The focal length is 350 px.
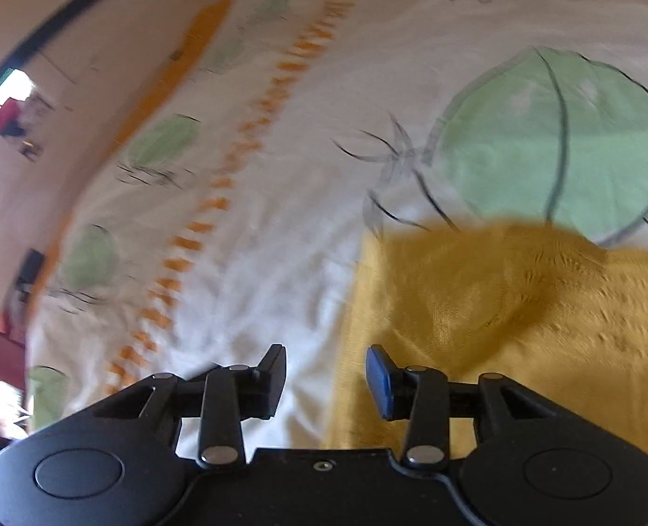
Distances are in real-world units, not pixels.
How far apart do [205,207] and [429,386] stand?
447 mm

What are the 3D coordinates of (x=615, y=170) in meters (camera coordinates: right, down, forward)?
(0.218, -0.072, 0.186)

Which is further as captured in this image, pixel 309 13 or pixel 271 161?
pixel 309 13

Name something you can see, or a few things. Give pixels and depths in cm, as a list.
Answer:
- mustard-yellow knit garment (531,303): 17.4 cm

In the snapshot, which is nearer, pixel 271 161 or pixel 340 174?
pixel 340 174

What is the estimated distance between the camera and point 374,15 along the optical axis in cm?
54.6

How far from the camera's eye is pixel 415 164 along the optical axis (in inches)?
11.92

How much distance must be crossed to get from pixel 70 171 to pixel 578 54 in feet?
3.376

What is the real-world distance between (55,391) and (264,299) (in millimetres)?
408

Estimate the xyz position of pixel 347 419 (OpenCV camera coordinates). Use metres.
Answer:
(0.015, 0.101, 0.208)

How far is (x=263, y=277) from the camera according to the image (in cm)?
33.1

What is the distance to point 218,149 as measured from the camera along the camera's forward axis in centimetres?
56.9

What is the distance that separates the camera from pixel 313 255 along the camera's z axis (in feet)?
1.020

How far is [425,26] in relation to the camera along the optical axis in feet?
1.428

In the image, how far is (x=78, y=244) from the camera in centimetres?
52.0

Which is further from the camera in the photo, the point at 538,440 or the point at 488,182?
the point at 488,182

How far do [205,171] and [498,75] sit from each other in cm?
46.4

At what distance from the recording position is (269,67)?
618 millimetres
